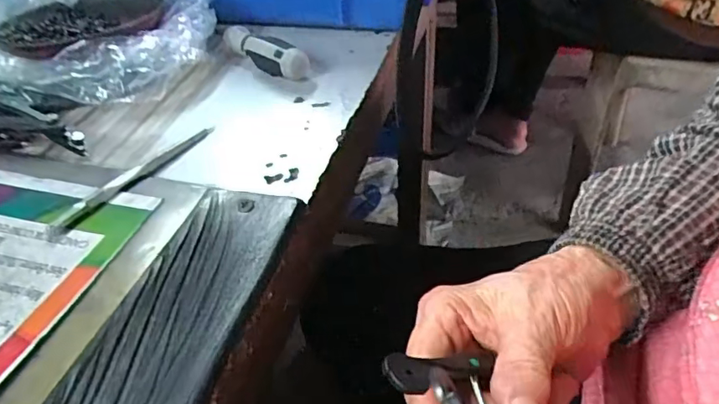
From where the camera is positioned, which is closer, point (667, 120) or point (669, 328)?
point (669, 328)

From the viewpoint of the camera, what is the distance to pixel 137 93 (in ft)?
1.169

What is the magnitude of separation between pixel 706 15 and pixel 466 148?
2.065 ft

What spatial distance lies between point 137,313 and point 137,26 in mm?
246

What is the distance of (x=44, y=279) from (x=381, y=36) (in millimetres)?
289

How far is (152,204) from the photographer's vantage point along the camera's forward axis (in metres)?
0.271

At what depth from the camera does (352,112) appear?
337 millimetres

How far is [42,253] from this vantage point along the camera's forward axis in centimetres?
24.8

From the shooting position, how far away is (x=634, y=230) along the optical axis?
0.278 m

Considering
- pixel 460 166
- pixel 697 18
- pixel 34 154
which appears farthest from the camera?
pixel 460 166

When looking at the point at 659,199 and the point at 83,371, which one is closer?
the point at 83,371

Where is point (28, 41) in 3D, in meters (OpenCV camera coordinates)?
(-0.228, -0.110, 0.374)

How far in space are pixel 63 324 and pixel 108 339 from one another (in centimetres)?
3.1

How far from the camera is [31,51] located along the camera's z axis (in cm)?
36.1

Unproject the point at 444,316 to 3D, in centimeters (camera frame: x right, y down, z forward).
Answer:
(3.7, 5.0, 23.9)

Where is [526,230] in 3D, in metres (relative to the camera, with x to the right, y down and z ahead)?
(0.355, 0.061, 1.153)

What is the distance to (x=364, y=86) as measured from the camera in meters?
0.358

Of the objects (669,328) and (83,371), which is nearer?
(83,371)

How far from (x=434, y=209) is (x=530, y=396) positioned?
1002 mm

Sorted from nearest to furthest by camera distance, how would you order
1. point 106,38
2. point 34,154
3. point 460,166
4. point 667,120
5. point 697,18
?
1. point 34,154
2. point 106,38
3. point 697,18
4. point 460,166
5. point 667,120

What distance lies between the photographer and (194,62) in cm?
36.4

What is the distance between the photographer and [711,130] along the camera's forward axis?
0.329 meters

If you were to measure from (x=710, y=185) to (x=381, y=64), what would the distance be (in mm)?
217
